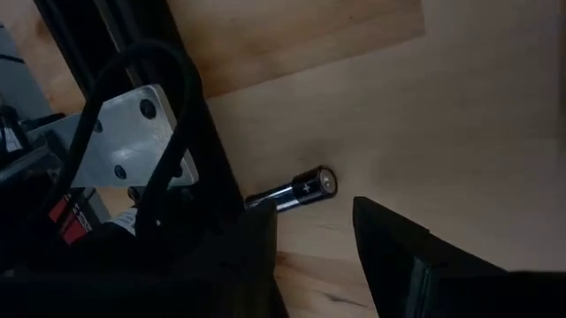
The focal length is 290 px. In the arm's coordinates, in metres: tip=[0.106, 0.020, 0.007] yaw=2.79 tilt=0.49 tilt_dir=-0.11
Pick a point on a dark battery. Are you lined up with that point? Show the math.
Dark battery: at (294, 191)
Where the gripper would land: (322, 196)
Offset right in the picture ≈ -0.013 m
Offset up in the picture ≈ 0.000 m
Picture right, in the arm's axes = (cos(yaw), sin(yaw)) = (cos(2.79), sin(2.79)) = (-0.939, 0.344)
Picture up, in the arm's axes = (-sin(yaw), cos(yaw)) = (-0.344, -0.939)
Move = offset right × picture right + offset up × picture up = -0.013 × (-0.939, 0.344) + 0.000 × (-0.344, -0.939) = (0.012, -0.004) m
Goal = tip + move = (0.106, 0.020) + (0.012, -0.004) = (0.118, 0.016) m
Distance to move = √(0.012² + (-0.004)²) = 0.013 m
Lined up (within 0.02 m)? 0.013 < 0.02, so yes
